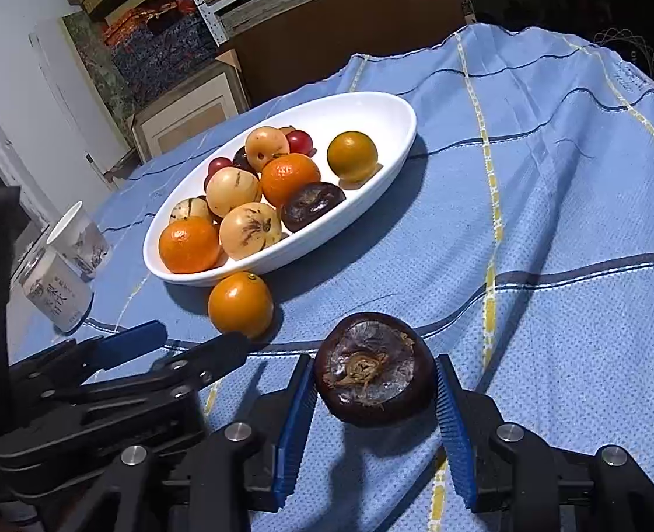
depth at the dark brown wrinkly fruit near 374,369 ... 4.2 in
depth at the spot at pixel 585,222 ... 6.1 in
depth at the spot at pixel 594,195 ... 6.4 in
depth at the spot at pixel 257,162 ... 12.3 in
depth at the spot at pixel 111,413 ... 3.9 in
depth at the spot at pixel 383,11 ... 38.3 in
